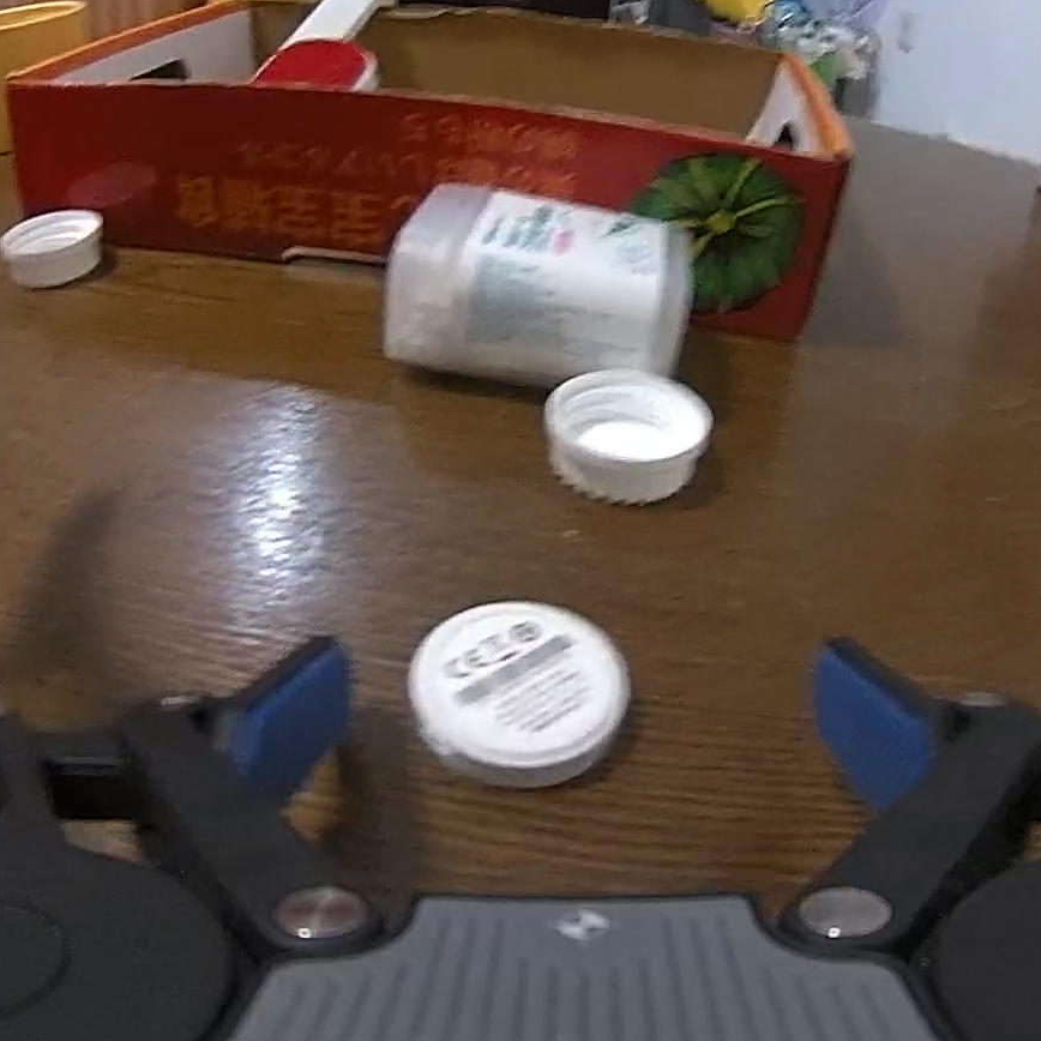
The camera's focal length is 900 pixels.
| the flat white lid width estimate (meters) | 0.042 |
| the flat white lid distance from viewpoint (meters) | 0.162 |
